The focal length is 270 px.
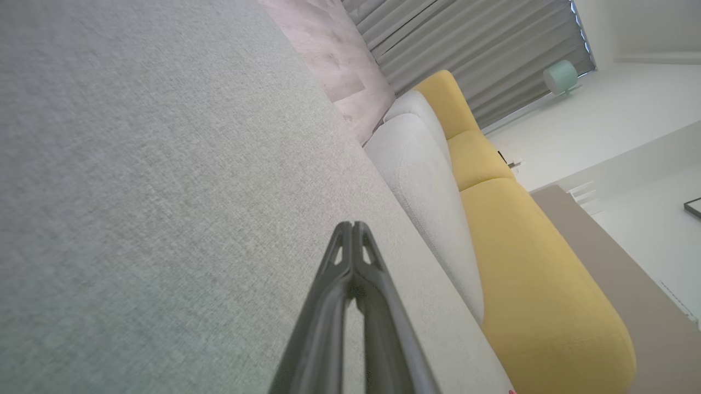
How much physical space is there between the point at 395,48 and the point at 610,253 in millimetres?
2994

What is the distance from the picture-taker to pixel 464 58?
3045mm

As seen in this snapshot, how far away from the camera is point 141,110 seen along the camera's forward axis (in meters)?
0.141

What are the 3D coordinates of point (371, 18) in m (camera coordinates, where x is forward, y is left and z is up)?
(3.060, -0.250, 2.211)

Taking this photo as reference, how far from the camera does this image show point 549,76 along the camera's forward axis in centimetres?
258.0

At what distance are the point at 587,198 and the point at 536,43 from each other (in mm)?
2180

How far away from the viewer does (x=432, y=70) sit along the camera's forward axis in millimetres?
3178

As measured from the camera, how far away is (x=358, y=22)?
3.103 meters

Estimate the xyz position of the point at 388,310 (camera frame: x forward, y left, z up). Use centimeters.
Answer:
(6.5, -0.9, -2.5)

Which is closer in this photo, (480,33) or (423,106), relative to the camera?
(423,106)

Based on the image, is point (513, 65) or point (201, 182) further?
point (513, 65)

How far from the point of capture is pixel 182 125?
157 millimetres

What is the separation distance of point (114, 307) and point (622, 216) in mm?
2178

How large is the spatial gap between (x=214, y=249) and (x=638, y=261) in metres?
1.871

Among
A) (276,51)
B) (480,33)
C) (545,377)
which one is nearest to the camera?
(276,51)

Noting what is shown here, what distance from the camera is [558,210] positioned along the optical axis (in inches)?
58.72

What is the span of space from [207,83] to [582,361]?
99.0cm

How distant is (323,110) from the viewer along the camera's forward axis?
342mm

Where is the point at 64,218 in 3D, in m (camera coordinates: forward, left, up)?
(0.100, 0.112, -0.004)

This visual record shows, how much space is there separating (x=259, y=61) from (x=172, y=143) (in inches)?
6.33

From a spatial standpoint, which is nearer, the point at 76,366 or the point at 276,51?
the point at 76,366

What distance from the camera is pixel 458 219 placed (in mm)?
909

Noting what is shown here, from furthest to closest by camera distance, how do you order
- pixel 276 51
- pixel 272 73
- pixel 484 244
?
pixel 484 244
pixel 276 51
pixel 272 73
